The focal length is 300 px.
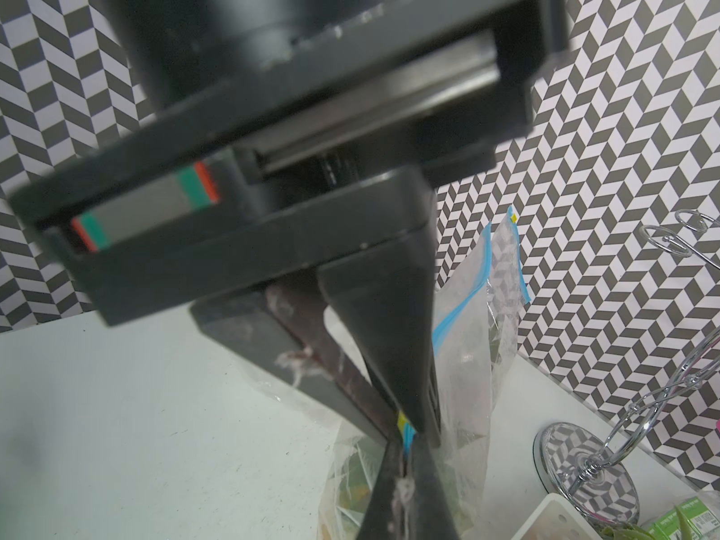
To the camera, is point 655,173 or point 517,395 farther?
point 517,395

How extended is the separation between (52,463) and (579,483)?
627 millimetres

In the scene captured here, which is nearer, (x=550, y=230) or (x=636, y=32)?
(x=636, y=32)

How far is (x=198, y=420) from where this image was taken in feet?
1.282

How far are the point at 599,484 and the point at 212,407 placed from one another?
1.761 feet

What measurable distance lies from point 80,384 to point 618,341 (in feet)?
2.603

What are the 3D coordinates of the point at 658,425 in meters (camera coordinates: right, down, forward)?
(0.503, 0.245, 0.463)

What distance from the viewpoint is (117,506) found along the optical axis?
311 mm

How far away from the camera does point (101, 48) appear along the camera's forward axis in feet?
1.316

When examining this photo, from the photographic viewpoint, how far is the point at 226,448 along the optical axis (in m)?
0.370

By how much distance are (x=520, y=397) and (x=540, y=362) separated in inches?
3.99

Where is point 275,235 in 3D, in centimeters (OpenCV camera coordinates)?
(-1.4, -0.5, 5.3)

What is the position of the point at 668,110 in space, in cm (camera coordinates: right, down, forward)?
(41.7, -20.2, 38.3)

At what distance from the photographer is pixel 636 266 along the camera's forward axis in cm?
44.4

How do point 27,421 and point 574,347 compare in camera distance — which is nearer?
point 27,421

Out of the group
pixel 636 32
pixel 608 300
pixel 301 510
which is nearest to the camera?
pixel 301 510

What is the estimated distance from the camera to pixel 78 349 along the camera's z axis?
1.434 ft

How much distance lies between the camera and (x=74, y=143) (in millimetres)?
430

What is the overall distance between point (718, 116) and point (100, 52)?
30.29 inches

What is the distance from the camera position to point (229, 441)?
14.84 inches

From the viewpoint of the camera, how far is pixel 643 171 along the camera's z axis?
0.413 m

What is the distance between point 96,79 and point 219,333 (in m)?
0.512

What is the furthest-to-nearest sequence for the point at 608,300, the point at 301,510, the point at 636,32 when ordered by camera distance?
the point at 608,300, the point at 636,32, the point at 301,510
